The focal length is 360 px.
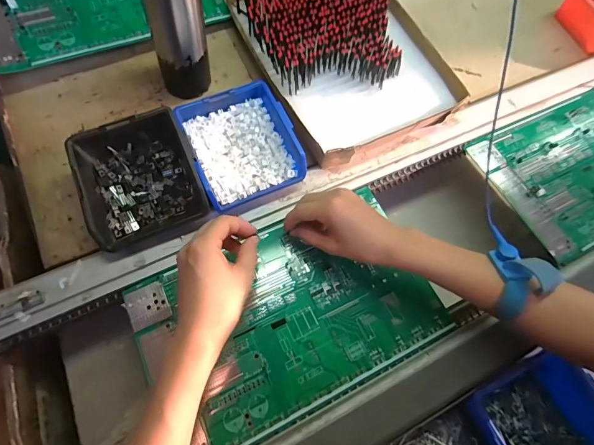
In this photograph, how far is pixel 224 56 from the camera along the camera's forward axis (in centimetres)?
50.2

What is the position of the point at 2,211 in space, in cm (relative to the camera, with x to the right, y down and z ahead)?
(-36.6, -1.5, 43.6)

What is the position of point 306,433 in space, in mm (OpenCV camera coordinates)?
(7, 190, 354)

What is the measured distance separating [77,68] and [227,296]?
40.0 cm

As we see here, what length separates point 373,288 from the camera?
418 millimetres

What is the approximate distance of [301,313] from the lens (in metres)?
0.400

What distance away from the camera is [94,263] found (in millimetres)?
384

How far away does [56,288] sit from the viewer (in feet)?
1.218

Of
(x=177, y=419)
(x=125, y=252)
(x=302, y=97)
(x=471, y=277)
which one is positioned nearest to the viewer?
(x=177, y=419)

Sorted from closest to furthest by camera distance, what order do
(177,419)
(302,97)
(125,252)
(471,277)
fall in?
(177,419), (471,277), (125,252), (302,97)

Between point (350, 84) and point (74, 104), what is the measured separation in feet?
1.206

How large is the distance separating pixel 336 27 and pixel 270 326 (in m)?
0.378

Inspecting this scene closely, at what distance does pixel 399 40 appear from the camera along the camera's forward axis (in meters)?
0.513

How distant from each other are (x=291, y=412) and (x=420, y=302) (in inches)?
6.93

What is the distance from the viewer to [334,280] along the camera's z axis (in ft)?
1.364

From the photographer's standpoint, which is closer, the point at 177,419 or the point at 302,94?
the point at 177,419

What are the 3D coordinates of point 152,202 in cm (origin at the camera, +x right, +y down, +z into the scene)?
(-16.8, -2.4, 41.3)

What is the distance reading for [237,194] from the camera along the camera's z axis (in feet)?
1.348

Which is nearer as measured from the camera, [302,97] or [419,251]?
[419,251]

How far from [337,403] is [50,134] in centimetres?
45.0

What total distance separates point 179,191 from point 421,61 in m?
0.376

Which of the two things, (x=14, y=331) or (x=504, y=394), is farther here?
(x=504, y=394)

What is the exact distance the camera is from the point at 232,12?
498 mm
